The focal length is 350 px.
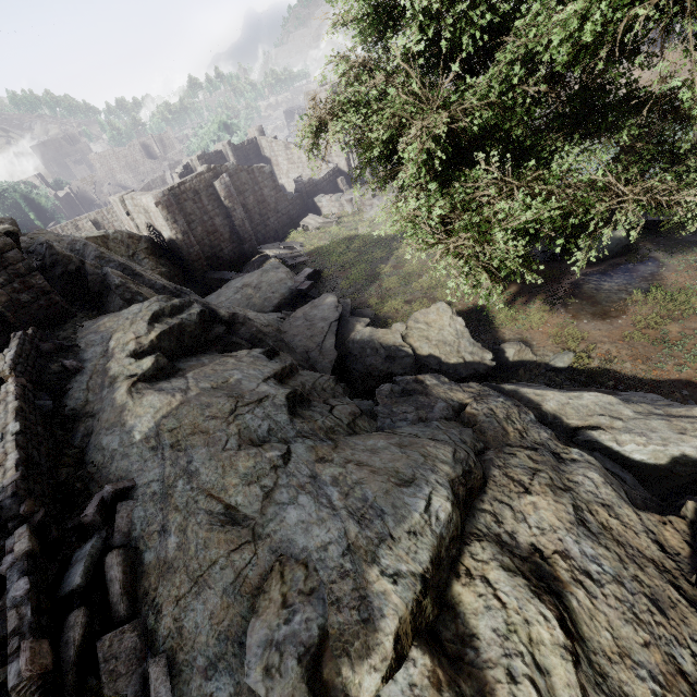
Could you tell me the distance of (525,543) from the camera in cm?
438

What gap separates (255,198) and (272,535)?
30.2 meters

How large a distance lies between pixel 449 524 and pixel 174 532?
329 cm

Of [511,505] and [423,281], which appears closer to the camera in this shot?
[511,505]

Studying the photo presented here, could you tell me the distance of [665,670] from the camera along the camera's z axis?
132 inches

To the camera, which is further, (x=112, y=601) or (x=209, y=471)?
(x=209, y=471)

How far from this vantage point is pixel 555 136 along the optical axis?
921cm

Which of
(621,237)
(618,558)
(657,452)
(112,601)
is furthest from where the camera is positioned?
(621,237)

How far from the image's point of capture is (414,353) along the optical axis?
11766 millimetres

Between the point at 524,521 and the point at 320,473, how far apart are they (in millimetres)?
2767

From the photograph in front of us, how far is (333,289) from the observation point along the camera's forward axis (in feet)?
68.9

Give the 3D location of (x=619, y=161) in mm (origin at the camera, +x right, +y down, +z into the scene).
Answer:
(8597, -5933, 11070)

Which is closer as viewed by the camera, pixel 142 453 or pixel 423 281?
pixel 142 453

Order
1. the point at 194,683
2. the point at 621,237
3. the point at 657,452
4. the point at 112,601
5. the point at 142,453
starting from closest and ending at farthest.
the point at 194,683 → the point at 112,601 → the point at 142,453 → the point at 657,452 → the point at 621,237

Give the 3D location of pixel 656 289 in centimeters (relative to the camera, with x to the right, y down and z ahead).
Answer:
(1063, -205, 1204)

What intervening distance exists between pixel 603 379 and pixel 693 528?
679 centimetres

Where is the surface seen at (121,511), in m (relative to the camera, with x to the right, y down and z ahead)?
(-3.02, 2.17, 4.64)

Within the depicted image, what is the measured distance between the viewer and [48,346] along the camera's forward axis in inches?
328

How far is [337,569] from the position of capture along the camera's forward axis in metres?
3.55

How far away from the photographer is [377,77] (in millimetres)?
9281

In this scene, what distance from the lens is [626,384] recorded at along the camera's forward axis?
10.2 meters

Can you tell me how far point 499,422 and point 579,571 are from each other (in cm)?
274

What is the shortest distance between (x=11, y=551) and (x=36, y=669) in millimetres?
1500
